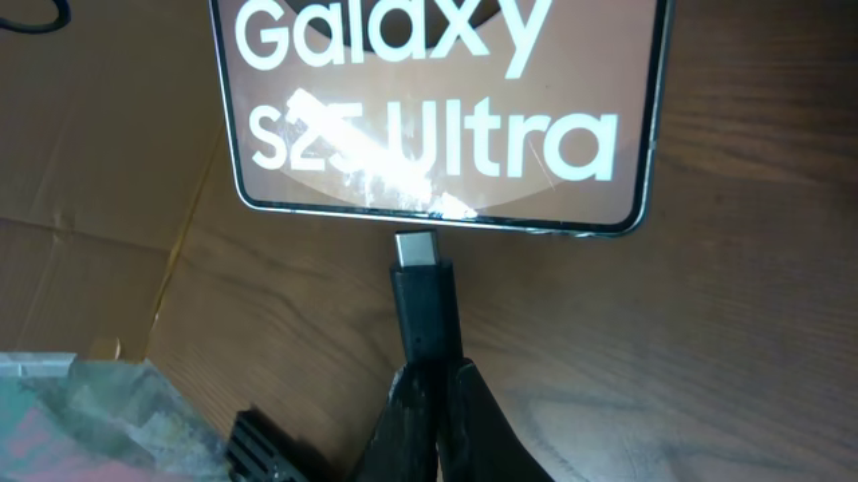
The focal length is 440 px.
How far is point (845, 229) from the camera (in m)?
0.274
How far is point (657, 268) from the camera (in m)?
0.332
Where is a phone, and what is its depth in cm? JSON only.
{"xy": [457, 113], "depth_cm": 7.1}
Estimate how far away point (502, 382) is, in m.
0.385
